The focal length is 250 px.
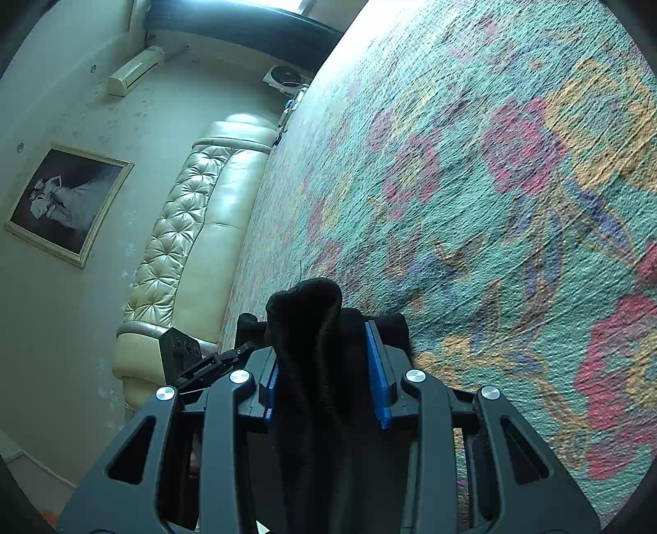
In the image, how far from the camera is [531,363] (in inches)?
2.61

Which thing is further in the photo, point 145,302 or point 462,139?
point 145,302

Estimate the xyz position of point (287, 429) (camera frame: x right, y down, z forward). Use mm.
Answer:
(-17, 68, 87)

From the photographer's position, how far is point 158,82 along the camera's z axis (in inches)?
66.69

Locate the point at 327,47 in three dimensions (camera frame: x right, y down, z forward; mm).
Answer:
(-17, -2326, 1965)

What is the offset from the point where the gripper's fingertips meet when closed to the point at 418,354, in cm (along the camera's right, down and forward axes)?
(4.7, 1.1, -0.6)

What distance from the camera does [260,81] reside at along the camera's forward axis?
2.142 metres

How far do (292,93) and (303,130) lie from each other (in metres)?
1.915

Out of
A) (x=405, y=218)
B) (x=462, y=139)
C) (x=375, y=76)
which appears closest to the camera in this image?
(x=462, y=139)

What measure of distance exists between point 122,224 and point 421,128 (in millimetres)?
1902

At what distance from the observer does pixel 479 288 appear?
0.101 m

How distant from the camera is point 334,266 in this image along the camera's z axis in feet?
0.811

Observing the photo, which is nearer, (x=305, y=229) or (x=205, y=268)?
(x=305, y=229)

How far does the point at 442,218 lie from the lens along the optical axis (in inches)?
5.30

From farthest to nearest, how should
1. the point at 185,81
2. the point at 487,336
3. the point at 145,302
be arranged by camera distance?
the point at 185,81 → the point at 145,302 → the point at 487,336

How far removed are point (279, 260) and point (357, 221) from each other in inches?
10.80

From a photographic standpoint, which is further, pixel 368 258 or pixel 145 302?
pixel 145 302

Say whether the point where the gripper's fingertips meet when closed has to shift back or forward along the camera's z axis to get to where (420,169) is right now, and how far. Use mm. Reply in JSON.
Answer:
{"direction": "forward", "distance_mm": 33}

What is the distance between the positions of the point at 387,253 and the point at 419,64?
211 mm

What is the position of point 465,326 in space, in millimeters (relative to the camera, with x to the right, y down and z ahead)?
(63, 28, 102)

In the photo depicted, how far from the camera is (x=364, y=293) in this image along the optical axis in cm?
18.6

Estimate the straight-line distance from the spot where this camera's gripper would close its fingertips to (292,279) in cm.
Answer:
23.9

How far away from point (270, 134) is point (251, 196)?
57.7cm

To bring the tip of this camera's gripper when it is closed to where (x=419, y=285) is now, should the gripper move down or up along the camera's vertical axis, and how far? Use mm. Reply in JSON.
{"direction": "up", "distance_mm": 25}

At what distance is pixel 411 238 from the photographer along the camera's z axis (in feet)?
0.510

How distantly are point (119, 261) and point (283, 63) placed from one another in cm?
261.1

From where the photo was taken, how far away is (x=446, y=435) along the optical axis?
1.96 inches
